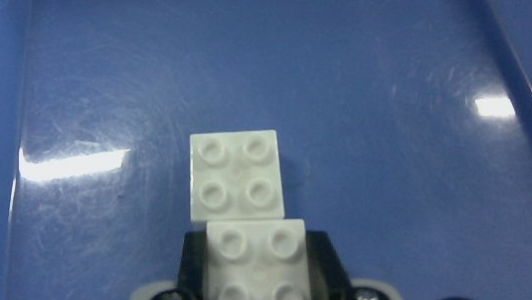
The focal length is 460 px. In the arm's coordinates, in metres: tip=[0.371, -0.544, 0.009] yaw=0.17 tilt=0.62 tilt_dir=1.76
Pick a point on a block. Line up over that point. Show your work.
Block: pixel (258, 287)
Going straight down, the gripper lands at: (256, 263)
Gap right in the image ≈ -0.001 m
Gap up in the image ≈ -0.010 m
Image right, in the arm's axes = (cos(yaw), sin(yaw)) = (cos(0.17), sin(0.17)) = (0.986, 0.169)
Image up, in the arm's axes = (-sin(yaw), cos(yaw)) = (-0.169, 0.986)
Move = gap right × image right + gap up × image up = -0.001 × (0.986, 0.169) + (-0.010) × (-0.169, 0.986) = (0.001, -0.010) m
New position = tip + move = (0.371, -0.544) + (0.001, -0.010) = (0.372, -0.554) m
Distance to move = √(0.001² + (-0.010)²) = 0.010 m
Lined up to begin with (within 0.02 m)? 0.010 < 0.02, so yes
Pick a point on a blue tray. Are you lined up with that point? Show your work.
Blue tray: pixel (342, 8)
Going straight down, the gripper lands at: (256, 263)
Gap right in the image ≈ 0.047 m
Gap up in the image ≈ 0.113 m
Image right, in the arm's axes = (cos(yaw), sin(yaw)) = (cos(0.17), sin(0.17)) = (0.986, 0.169)
Image up, in the arm's axes = (-sin(yaw), cos(yaw)) = (-0.169, 0.986)
Move = gap right × image right + gap up × image up = 0.047 × (0.986, 0.169) + 0.113 × (-0.169, 0.986) = (0.027, 0.119) m
New position = tip + move = (0.371, -0.544) + (0.027, 0.119) = (0.398, -0.425) m
Distance to move = √(0.027² + 0.119²) = 0.122 m
Lined up (within 0.02 m)? 0.122 ≥ 0.02, so no
